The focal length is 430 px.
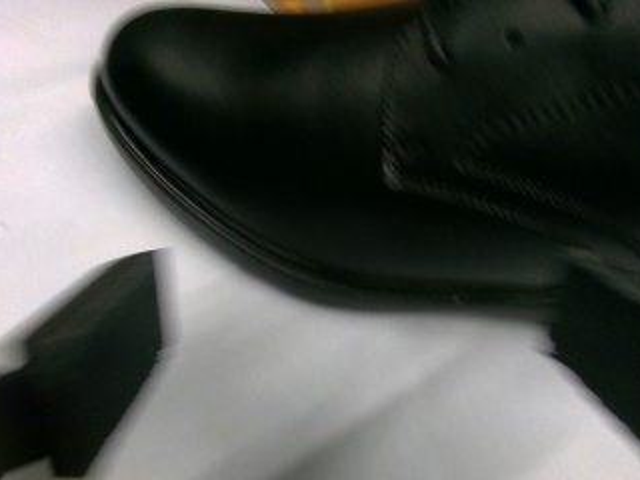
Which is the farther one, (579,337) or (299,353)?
(299,353)

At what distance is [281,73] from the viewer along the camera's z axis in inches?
5.58

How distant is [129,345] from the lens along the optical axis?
0.07 metres

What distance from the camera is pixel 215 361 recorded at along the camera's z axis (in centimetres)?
15.3

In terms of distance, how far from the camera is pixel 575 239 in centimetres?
12.0

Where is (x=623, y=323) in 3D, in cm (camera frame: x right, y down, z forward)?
(5.0, 1.4, 7.1)

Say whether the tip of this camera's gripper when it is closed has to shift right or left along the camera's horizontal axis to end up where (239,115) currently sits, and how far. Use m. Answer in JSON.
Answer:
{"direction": "left", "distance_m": 0.037}

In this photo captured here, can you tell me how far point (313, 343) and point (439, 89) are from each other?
9.5 cm

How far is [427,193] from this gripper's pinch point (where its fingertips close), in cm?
3.9

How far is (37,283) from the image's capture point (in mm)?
165

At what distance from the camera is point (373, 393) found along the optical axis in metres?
0.15

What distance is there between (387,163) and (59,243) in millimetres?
135

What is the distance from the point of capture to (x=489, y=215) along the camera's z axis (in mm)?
124

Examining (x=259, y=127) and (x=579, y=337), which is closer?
(x=579, y=337)

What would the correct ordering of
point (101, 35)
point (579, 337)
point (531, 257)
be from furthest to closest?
point (101, 35), point (531, 257), point (579, 337)

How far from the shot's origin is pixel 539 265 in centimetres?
12.6

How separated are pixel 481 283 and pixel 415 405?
0.05 metres

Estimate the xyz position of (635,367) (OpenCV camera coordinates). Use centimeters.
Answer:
(5.1, 2.0, 6.9)

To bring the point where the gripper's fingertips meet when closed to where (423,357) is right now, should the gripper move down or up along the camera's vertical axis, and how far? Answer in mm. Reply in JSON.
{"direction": "down", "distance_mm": 36}

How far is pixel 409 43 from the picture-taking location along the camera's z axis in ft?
0.42

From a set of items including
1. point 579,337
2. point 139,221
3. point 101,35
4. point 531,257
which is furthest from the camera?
point 101,35

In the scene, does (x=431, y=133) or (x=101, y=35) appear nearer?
(x=431, y=133)

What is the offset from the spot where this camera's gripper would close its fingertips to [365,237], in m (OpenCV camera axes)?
(0.004, -0.007, 0.026)

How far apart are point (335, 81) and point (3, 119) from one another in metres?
0.17

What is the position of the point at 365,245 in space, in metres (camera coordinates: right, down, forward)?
(0.014, 0.002, 0.140)

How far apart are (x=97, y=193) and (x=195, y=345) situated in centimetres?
8.5

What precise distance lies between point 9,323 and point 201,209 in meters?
0.08
